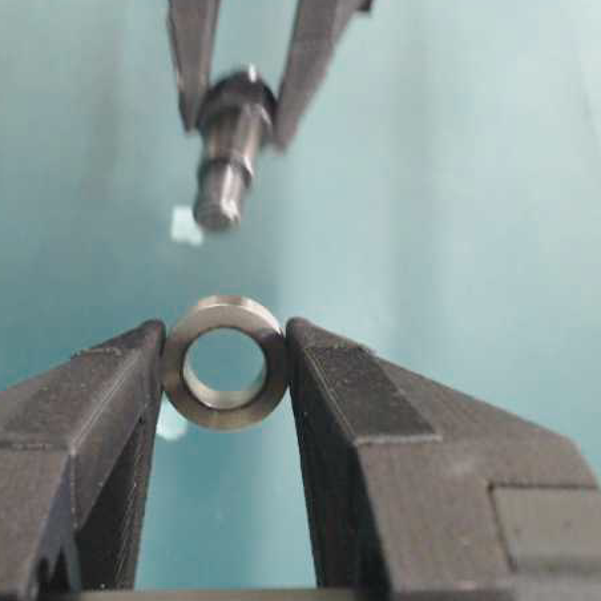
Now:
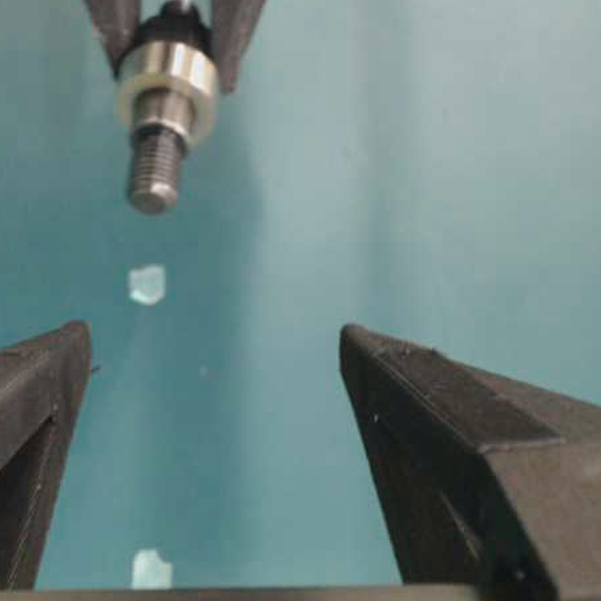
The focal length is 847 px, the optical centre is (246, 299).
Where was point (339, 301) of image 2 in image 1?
hidden
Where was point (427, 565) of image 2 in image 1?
on the gripper
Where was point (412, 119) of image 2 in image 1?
[445, 249]
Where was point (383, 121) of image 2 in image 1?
[416, 247]
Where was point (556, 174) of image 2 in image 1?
[589, 324]
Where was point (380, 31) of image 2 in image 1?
[415, 164]
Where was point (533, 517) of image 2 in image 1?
on the gripper
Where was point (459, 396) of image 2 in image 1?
on the gripper
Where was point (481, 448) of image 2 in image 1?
on the gripper
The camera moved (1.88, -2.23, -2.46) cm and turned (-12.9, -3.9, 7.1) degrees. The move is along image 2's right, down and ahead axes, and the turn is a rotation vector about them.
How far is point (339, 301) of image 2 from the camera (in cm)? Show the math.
In image 1: hidden, so can't triangulate
Depth ~ 23.8 cm
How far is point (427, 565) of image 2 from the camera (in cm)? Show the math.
In image 1: it moves with the camera, so can't triangulate
Depth ~ 11.7 cm
